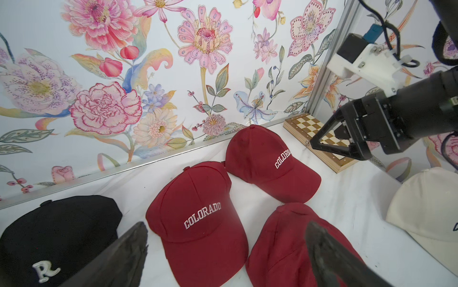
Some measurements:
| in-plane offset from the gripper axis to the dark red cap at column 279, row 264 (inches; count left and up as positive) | -3.1, -7.1 |
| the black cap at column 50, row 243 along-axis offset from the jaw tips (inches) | 3.8 |
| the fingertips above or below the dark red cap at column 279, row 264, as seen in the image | above |
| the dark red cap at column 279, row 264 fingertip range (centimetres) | 21.2 |
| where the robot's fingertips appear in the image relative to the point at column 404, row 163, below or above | below |
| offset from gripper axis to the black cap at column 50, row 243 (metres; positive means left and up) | +0.283, -0.167 |
